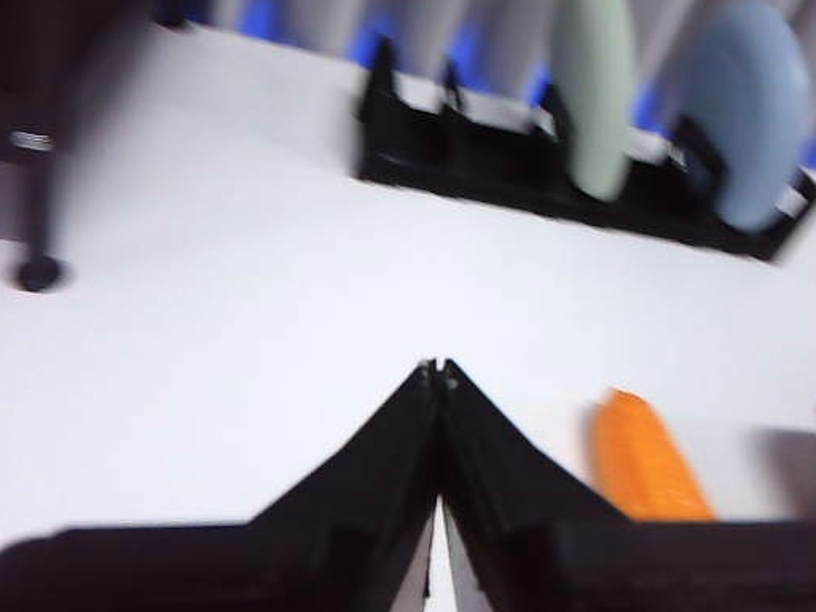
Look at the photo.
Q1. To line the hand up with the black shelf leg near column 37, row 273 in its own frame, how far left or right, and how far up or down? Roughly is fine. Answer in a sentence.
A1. Move the gripper 21 centimetres to the left and 8 centimetres down.

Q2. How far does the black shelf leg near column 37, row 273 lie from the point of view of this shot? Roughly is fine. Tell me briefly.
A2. It's about 38 centimetres away.

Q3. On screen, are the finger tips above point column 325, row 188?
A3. No.

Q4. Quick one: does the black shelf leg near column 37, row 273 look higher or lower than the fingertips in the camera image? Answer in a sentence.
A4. The black shelf leg near column 37, row 273 is higher in the camera image.

